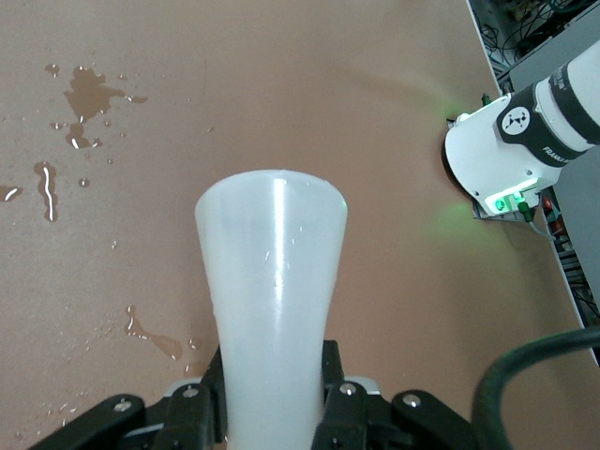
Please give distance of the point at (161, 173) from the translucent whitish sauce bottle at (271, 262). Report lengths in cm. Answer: About 27.5cm, straight-line.
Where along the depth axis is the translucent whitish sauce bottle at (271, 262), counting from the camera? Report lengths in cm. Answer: Roughly 12.4cm.
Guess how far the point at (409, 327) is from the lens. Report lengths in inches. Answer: Looks like 17.3in.
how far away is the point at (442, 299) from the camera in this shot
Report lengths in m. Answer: Approximately 0.483m.
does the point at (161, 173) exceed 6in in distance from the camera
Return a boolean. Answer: True
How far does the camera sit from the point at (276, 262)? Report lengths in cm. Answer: Looks like 12.4cm.
